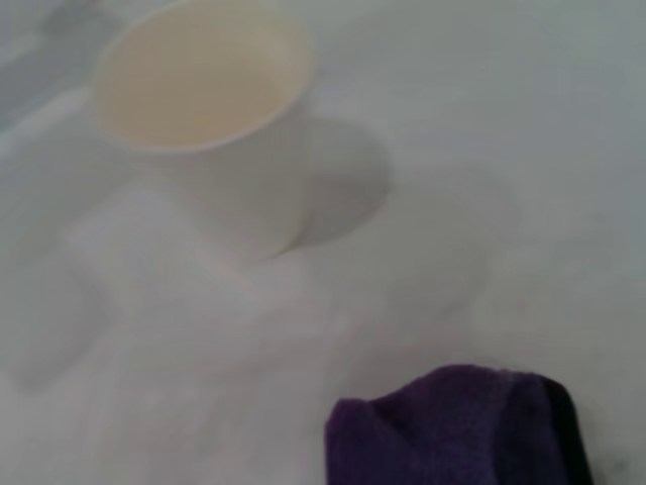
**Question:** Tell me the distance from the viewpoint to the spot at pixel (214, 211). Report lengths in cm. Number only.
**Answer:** 23.6

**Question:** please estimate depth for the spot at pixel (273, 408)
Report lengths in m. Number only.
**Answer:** 0.239

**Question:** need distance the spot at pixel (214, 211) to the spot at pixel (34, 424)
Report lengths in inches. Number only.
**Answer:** 4.5

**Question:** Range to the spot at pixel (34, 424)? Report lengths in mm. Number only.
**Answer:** 250

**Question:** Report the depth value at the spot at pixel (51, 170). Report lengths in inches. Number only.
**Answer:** 12.9

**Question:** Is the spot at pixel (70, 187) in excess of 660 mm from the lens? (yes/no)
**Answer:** no

